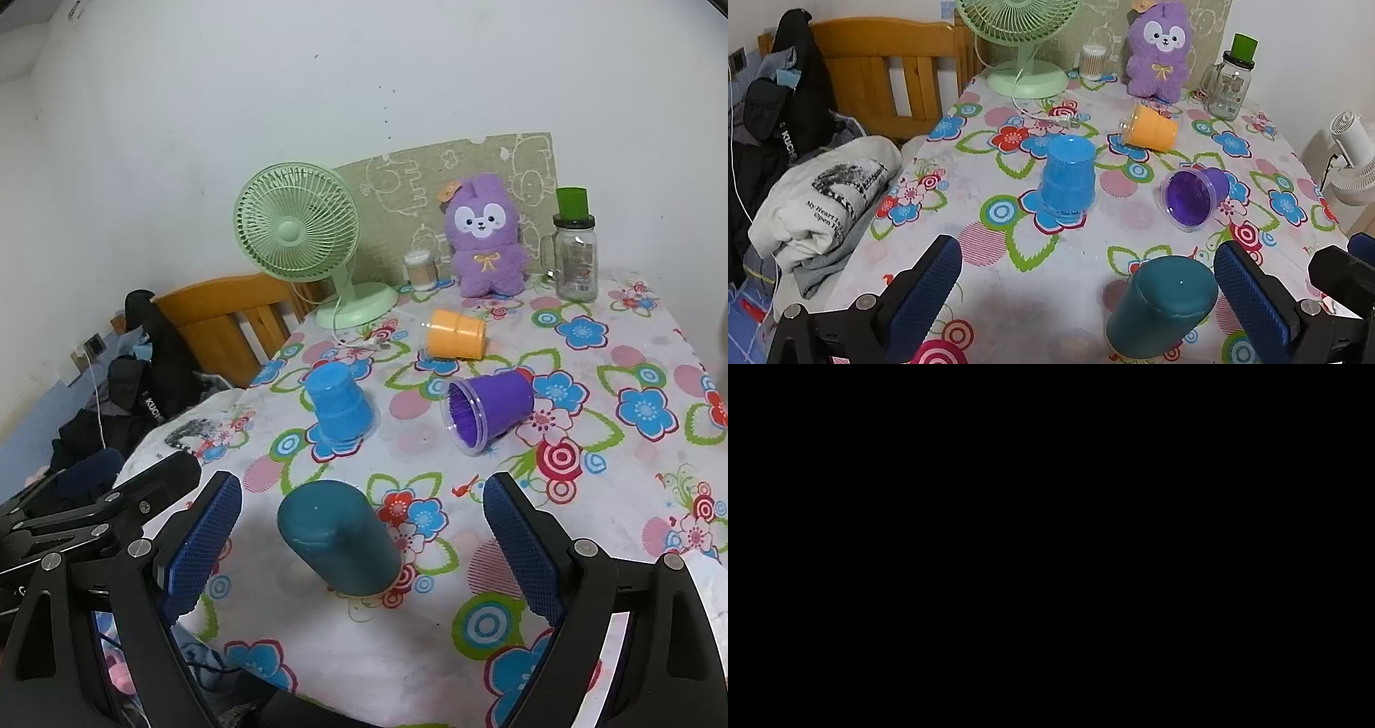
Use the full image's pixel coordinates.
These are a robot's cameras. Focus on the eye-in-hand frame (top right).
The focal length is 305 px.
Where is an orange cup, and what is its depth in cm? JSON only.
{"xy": [1150, 127], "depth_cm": 45.0}
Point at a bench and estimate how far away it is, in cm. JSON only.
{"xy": [994, 280], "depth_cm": 27.4}
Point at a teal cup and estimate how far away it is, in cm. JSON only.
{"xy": [1160, 305], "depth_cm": 16.8}
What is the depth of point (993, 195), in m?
0.367
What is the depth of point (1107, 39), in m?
0.674
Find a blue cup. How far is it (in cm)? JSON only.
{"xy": [1068, 182], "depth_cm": 32.9}
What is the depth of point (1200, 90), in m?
0.726
